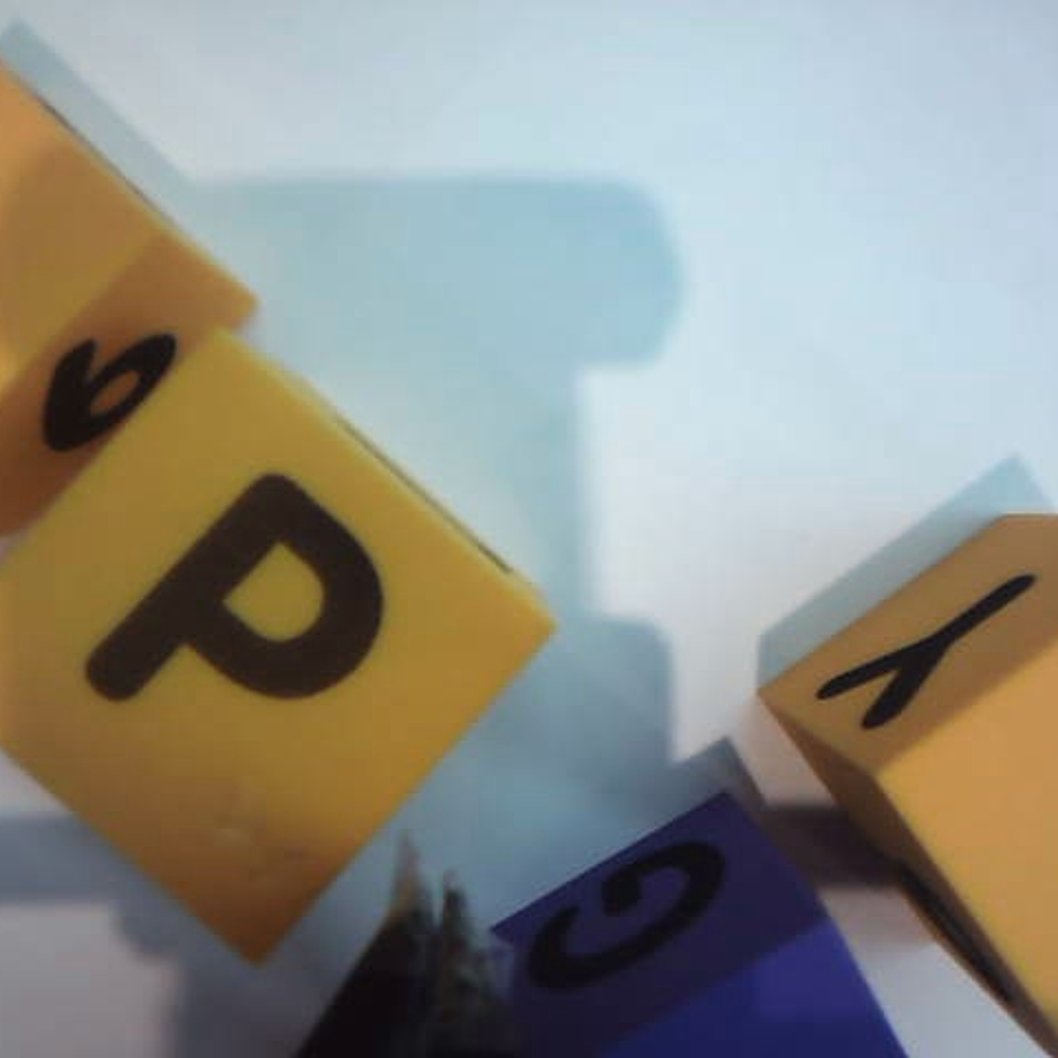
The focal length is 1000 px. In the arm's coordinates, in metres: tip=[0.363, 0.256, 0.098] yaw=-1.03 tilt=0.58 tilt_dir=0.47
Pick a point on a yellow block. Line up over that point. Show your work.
Yellow block: at (241, 638)
Where the gripper would land: (456, 770)
Gap right in the picture ≈ -0.022 m
Gap up in the picture ≈ 0.025 m
Picture right, in the arm's axes = (cos(yaw), sin(yaw)) = (cos(-1.03), sin(-1.03)) = (0.515, -0.857)
Picture up, in the arm's axes = (-sin(yaw), cos(yaw)) = (0.857, 0.515)
Move = gap right * picture right + gap up * picture up = -0.022 * (0.515, -0.857) + 0.025 * (0.857, 0.515) = (0.010, 0.032) m
Target = tip + move = (0.363, 0.256) + (0.010, 0.032) = (0.373, 0.288) m
Length of the move = sqrt(0.010^2 + 0.032^2) = 0.034 m
Lined up before the move (within 0.02 m)? 0.034 >= 0.02, so no
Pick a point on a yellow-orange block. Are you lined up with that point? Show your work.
Yellow-orange block: at (1010, 721)
Where the gripper would land: (456, 770)
Gap right in the picture ≈ 0.063 m
Gap up in the picture ≈ 0.017 m
Picture right, in the arm's axes = (cos(yaw), sin(yaw)) = (cos(-1.03), sin(-1.03)) = (0.515, -0.857)
Picture up, in the arm's axes = (-sin(yaw), cos(yaw)) = (0.857, 0.515)
Move = gap right * picture right + gap up * picture up = 0.063 * (0.515, -0.857) + 0.017 * (0.857, 0.515) = (0.047, -0.045) m
Target = tip + move = (0.363, 0.256) + (0.047, -0.045) = (0.410, 0.211) m
Length of the move = sqrt(0.047^2 + (-0.045)^2) = 0.065 m
Lined up (within 0.02 m)? 0.065 >= 0.02, so no
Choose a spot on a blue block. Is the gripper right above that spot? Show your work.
Blue block: at (693, 946)
Where the gripper would land: (456, 770)
Gap right in the picture ≈ 0.030 m
Gap up in the picture ≈ -0.012 m
Picture right, in the arm's axes = (cos(yaw), sin(yaw)) = (cos(-1.03), sin(-1.03)) = (0.515, -0.857)
Picture up, in the arm's axes = (-sin(yaw), cos(yaw)) = (0.857, 0.515)
Move = gap right * picture right + gap up * picture up = 0.030 * (0.515, -0.857) + (-0.012) * (0.857, 0.515) = (0.005, -0.032) m
Target = tip + move = (0.363, 0.256) + (0.005, -0.032) = (0.368, 0.224) m
Length of the move = sqrt(0.005^2 + (-0.032)^2) = 0.032 m
Lined up (within 0.02 m)? 0.032 >= 0.02, so no
